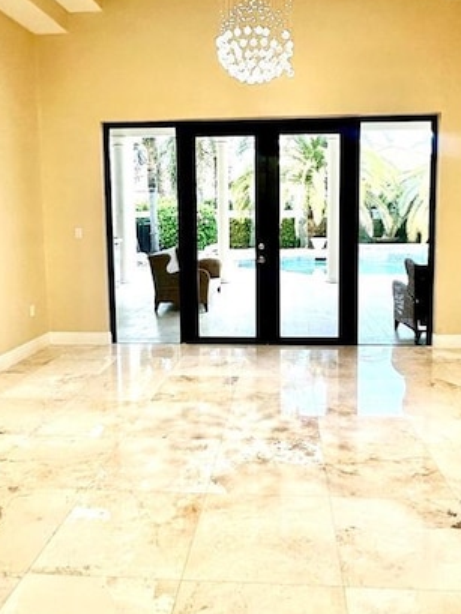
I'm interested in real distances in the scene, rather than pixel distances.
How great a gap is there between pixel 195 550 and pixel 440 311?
3904 millimetres

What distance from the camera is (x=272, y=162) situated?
521 centimetres

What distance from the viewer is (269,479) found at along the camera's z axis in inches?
109

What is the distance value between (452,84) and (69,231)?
420 centimetres

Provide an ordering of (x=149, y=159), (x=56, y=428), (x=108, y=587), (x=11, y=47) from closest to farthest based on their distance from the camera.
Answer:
1. (x=108, y=587)
2. (x=56, y=428)
3. (x=11, y=47)
4. (x=149, y=159)

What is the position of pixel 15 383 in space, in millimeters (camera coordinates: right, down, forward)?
(-1800, 614, 4469)

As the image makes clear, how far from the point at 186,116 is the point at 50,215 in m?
1.83

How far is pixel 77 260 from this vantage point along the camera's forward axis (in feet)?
18.3

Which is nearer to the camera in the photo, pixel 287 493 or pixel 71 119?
pixel 287 493

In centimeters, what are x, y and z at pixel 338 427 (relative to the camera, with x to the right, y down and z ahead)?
(71, 76, 340)

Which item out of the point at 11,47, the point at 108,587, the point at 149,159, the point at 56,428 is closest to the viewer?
the point at 108,587

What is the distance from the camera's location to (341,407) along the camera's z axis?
3730mm

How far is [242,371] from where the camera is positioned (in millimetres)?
4649

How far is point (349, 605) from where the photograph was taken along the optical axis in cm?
191

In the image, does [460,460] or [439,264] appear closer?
[460,460]

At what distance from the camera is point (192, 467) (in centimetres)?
292

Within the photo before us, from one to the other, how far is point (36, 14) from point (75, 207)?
73.7 inches

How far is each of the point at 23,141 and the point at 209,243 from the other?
6.97 ft

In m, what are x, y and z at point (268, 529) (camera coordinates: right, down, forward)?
(0.17, 0.96, 2.35)

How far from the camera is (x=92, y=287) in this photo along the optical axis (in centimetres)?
562

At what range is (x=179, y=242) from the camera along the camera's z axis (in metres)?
5.49

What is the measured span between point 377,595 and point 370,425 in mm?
1529

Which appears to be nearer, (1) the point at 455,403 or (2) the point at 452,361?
(1) the point at 455,403
